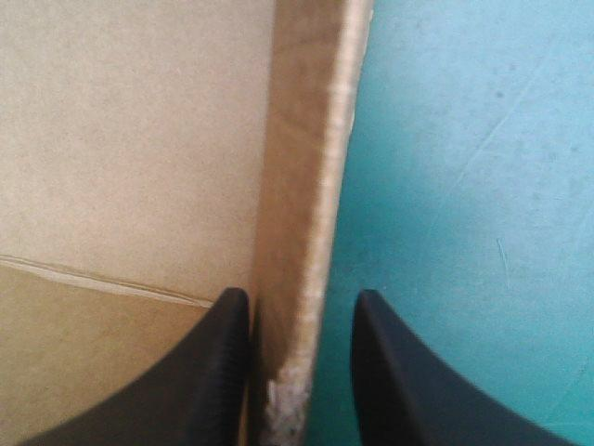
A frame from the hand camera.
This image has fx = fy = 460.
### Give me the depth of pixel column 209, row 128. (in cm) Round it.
~17 centimeters

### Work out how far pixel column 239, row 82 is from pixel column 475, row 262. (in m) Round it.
~0.11 meters

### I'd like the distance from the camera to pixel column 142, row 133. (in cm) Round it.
~18 centimeters

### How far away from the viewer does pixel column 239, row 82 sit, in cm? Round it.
~17 centimeters

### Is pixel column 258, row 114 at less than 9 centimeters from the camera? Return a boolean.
False

